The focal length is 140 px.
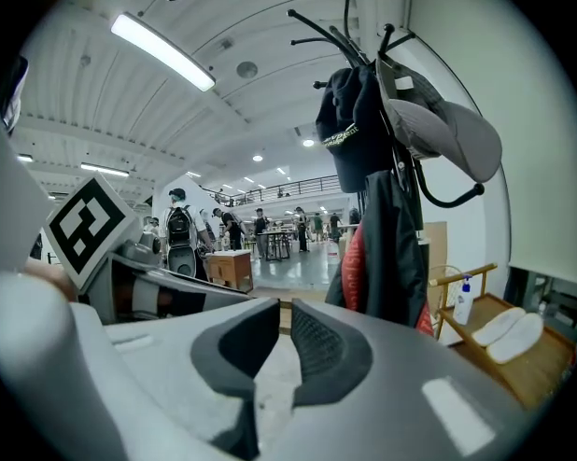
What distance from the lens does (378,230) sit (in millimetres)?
115

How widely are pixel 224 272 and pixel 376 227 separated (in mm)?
2174

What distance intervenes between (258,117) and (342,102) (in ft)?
7.970

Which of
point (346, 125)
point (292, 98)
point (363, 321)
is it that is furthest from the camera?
point (292, 98)

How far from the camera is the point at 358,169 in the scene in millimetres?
219

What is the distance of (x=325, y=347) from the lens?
0.209 feet

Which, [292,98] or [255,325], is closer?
[255,325]

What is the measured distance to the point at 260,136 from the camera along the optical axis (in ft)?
6.719

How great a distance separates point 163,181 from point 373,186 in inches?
170.97

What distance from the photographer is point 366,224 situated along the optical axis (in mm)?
133

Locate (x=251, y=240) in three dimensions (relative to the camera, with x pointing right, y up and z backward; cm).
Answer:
(-104.3, -27.9, -390.5)

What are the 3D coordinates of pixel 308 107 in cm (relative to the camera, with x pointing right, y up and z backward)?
(30.7, 182.7, -169.0)

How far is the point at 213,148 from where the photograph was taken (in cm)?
232.2

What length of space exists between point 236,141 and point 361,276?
279.2cm

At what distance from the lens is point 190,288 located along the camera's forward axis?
0.300 ft

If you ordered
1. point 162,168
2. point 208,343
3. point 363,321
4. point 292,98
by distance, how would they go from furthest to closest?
point 162,168 → point 292,98 → point 363,321 → point 208,343

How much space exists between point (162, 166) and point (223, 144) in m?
1.562

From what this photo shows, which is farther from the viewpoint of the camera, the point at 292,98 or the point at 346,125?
the point at 292,98

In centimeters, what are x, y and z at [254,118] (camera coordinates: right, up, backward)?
(-55.9, 185.1, -193.3)

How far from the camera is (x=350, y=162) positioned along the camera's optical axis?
0.224m

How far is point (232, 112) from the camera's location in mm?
1660

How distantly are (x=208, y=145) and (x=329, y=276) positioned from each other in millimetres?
3315

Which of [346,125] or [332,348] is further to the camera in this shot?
[346,125]
